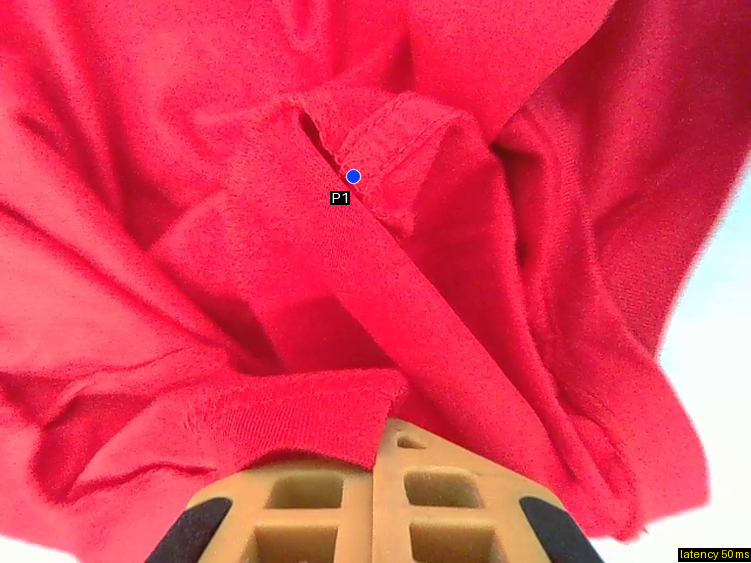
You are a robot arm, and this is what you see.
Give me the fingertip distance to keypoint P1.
Approx. 54 mm
